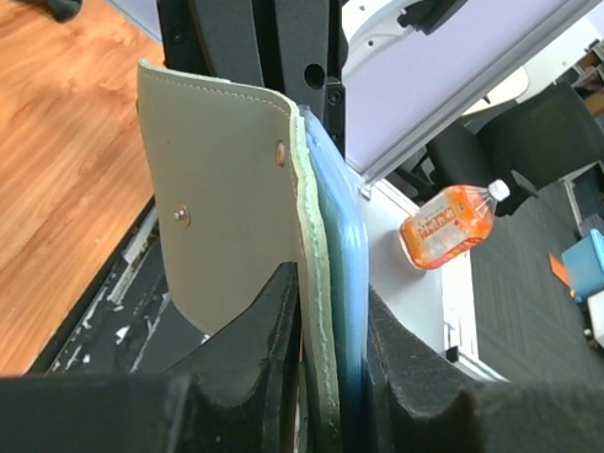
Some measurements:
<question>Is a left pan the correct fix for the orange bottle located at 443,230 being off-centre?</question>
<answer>no</answer>
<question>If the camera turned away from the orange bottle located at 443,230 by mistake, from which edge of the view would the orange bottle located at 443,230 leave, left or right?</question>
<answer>right</answer>
